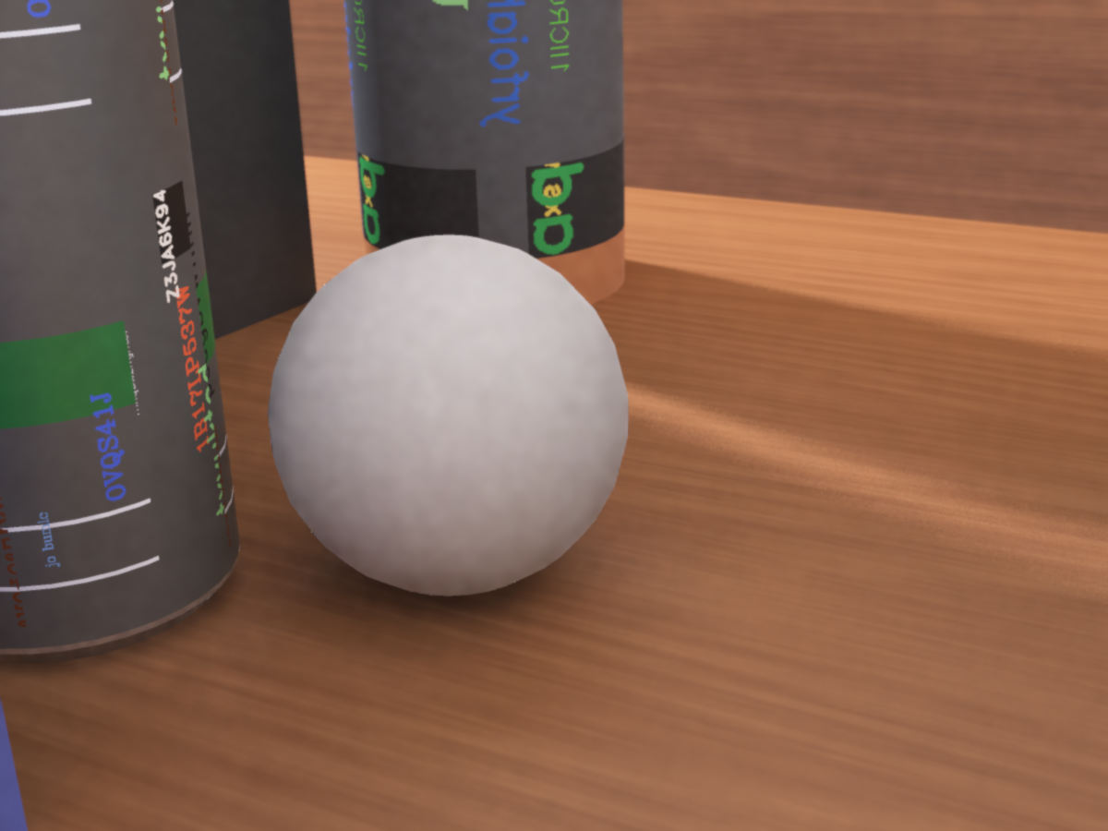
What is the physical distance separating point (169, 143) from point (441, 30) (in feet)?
0.467

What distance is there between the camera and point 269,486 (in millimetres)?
277

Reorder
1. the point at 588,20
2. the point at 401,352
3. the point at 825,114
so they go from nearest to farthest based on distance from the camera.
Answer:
1. the point at 401,352
2. the point at 588,20
3. the point at 825,114

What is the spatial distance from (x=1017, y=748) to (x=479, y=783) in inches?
2.82

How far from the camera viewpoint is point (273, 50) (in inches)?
13.90

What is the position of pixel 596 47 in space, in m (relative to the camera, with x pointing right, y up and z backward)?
(0.010, 0.089, -0.351)

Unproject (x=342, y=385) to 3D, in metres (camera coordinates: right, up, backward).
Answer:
(-0.030, 0.004, -0.208)

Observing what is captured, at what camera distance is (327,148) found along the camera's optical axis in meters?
0.736

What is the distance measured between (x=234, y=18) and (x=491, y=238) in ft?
0.259

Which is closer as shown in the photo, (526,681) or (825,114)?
(526,681)

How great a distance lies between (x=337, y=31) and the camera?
70.9cm

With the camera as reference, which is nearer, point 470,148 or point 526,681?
point 526,681

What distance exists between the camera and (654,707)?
0.205 metres

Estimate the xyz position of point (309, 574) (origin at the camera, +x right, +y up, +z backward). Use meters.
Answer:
(-0.041, -0.027, -0.244)

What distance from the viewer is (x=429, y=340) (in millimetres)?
206

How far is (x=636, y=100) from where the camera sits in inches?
25.48

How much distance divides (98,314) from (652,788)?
0.099m

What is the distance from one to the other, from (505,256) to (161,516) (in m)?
0.065

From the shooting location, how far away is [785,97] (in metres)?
0.615

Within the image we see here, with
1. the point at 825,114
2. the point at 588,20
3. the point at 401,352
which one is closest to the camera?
the point at 401,352

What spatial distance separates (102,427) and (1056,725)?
0.139 meters

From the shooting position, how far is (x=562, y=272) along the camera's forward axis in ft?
1.194
